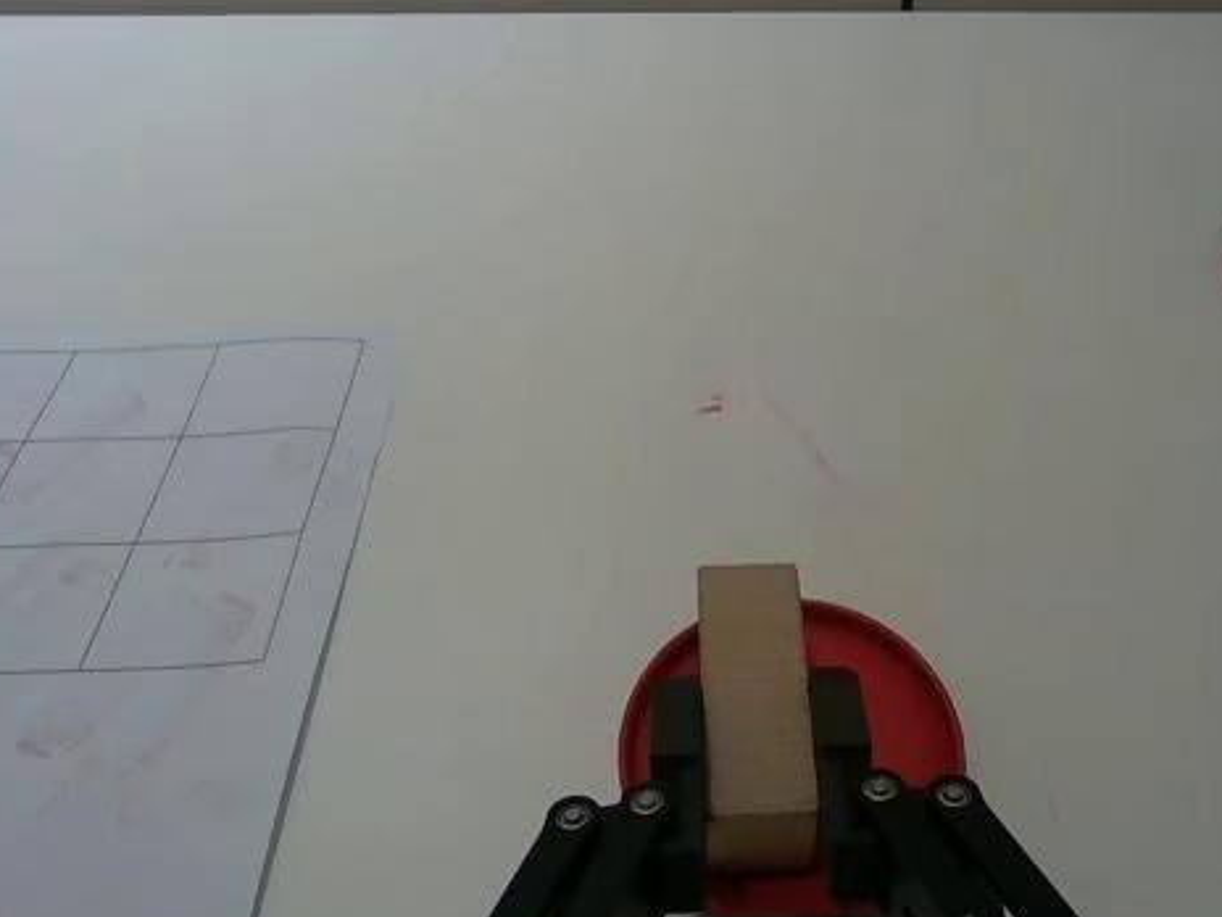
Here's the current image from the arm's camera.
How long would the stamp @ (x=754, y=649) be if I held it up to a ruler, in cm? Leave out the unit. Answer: 4.9
